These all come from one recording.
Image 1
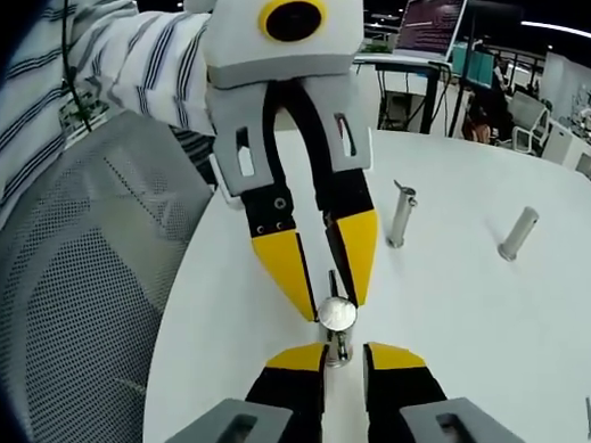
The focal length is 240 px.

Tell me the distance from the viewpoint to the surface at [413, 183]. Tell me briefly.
It's about 31.0 centimeters away.

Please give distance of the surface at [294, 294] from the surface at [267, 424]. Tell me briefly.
Close to 6.2 centimeters.

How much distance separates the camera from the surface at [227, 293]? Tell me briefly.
About 20.1 centimeters.

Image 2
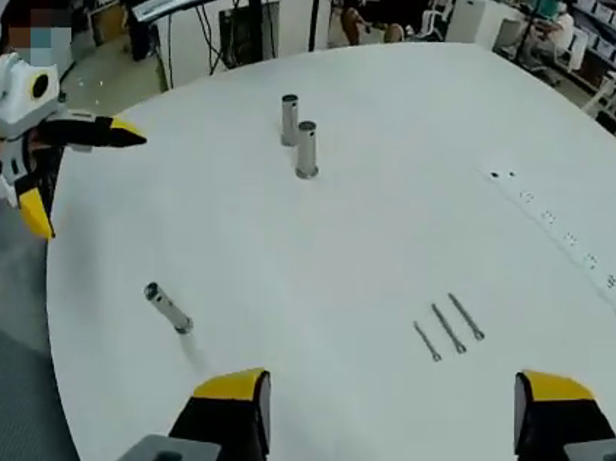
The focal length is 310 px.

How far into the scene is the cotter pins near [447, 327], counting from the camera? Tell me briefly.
23.4 centimeters or so.

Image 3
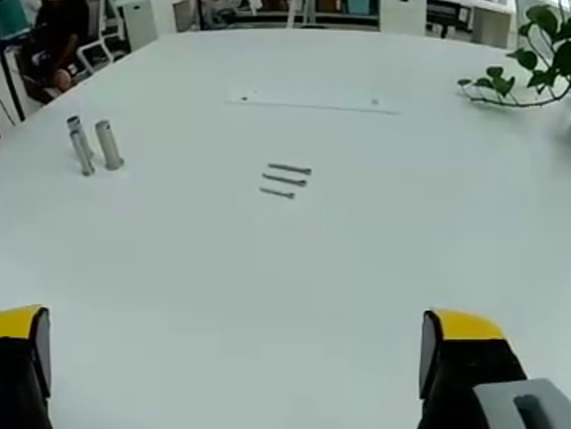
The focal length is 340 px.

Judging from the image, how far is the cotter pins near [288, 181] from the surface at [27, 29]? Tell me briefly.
Straight line: 187.5 centimeters.

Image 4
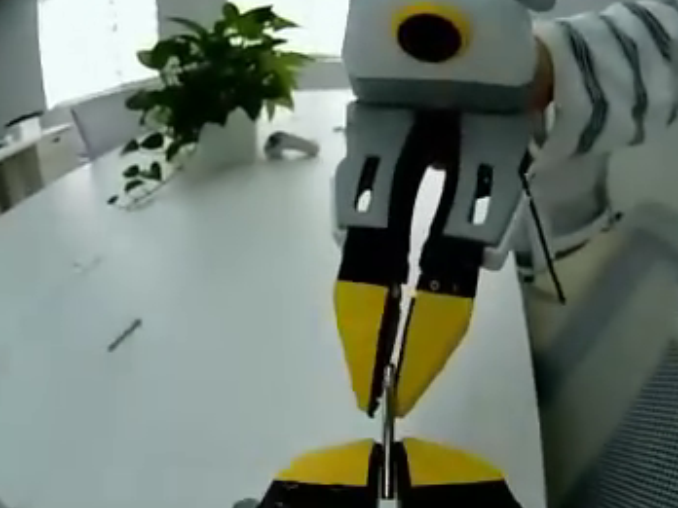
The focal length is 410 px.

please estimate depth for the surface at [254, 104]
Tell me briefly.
That's 77.5 centimeters.

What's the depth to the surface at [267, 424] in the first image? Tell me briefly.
Roughly 5.0 centimeters.

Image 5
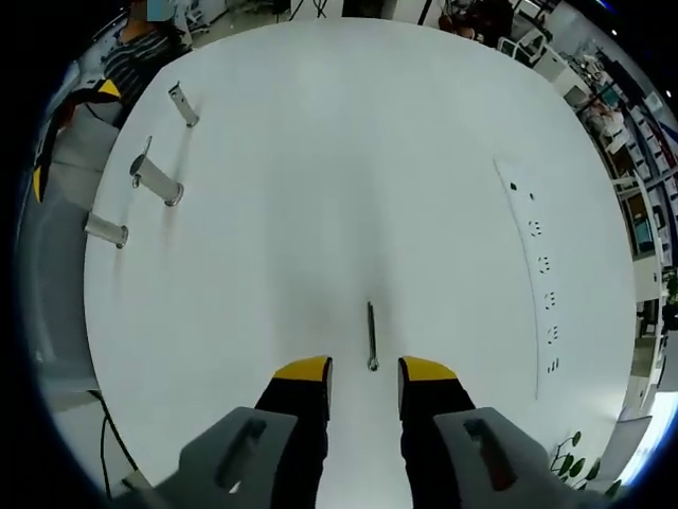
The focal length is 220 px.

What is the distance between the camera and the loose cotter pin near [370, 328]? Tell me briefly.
Somewhere near 15.5 centimeters.

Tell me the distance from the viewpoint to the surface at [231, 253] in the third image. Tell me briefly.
That's 29.9 centimeters.

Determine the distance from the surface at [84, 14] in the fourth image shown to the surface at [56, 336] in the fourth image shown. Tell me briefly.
approx 375.7 centimeters

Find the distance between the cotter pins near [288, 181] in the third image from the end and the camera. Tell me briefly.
It's roughly 37.6 centimeters from the lens.

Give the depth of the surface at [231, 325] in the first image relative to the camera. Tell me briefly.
17.7 centimeters or so.

